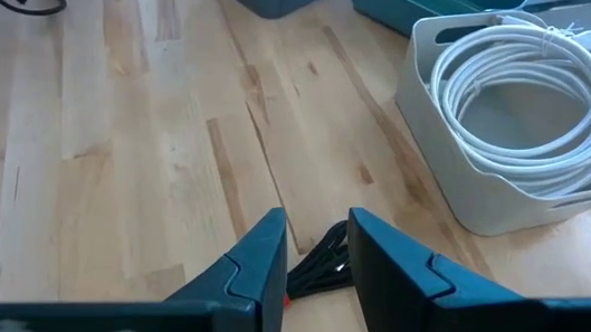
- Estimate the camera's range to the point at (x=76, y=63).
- Somewhere near 38.4cm.
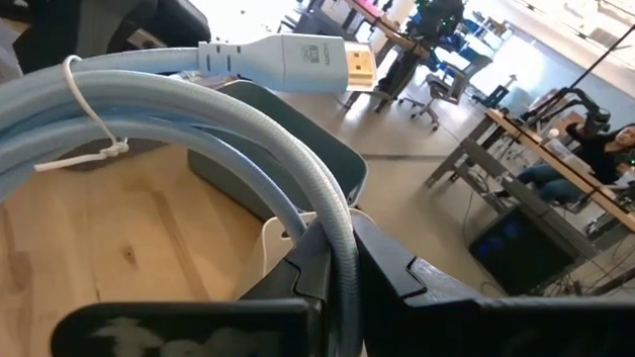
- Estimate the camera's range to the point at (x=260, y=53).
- Somewhere near 12.9cm.
